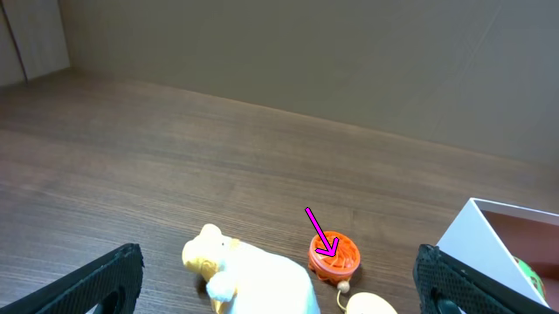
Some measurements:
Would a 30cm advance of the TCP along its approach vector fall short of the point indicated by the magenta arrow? no
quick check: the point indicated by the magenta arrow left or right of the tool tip right
